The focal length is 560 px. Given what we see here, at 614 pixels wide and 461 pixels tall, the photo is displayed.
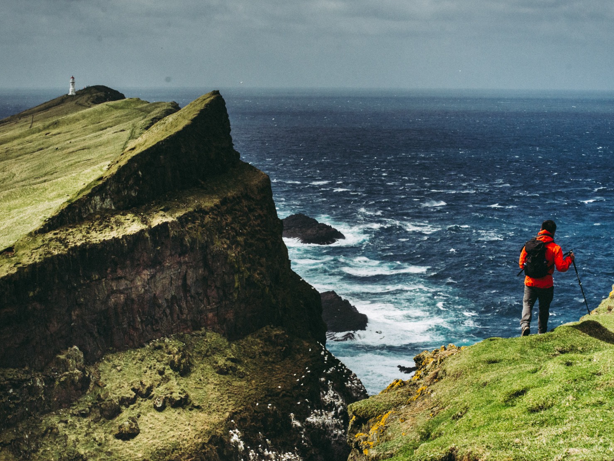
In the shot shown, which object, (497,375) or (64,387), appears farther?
(64,387)

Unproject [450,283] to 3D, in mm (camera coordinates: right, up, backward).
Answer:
(18224, -6738, -70305)

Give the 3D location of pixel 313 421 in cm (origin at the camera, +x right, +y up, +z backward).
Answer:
(48, -1373, -3993)

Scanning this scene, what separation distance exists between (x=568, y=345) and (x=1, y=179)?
193 ft

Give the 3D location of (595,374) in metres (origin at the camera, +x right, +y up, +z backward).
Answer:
(9.24, -4.59, -17.45)

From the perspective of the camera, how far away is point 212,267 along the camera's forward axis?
4443 centimetres

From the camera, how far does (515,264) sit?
75.3 meters

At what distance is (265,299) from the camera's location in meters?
46.7

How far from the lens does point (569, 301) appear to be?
6412 centimetres

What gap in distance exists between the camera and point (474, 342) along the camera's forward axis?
178ft

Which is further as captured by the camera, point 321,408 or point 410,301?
point 410,301

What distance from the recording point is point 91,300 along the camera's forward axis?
3966 cm

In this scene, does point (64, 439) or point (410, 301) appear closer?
point (64, 439)

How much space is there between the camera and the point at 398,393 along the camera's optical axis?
2538cm

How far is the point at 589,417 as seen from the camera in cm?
1485

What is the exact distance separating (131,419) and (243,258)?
15022 millimetres

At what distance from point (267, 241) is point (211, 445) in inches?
708

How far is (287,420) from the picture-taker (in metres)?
39.3

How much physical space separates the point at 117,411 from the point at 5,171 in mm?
37302

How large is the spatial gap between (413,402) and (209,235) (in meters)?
25.1

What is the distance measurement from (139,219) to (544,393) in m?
32.8

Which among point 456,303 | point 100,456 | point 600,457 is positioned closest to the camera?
point 600,457

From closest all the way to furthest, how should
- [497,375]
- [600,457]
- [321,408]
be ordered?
[600,457], [497,375], [321,408]
